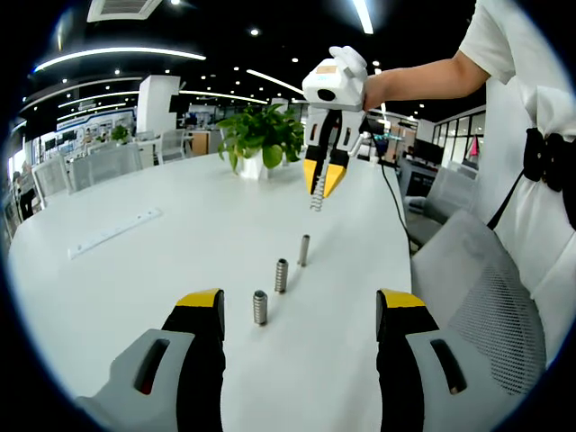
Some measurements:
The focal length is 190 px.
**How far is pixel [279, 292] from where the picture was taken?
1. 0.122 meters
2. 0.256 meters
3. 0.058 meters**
2. 0.256 meters

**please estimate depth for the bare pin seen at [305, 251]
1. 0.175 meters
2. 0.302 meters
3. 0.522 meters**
2. 0.302 meters

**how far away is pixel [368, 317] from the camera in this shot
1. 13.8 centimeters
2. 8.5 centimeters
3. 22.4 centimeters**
3. 22.4 centimeters

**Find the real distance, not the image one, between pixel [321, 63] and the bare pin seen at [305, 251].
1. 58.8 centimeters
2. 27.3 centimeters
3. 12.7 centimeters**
2. 27.3 centimeters

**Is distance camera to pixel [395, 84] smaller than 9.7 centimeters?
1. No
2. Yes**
1. No

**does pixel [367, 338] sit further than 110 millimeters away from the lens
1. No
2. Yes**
2. Yes

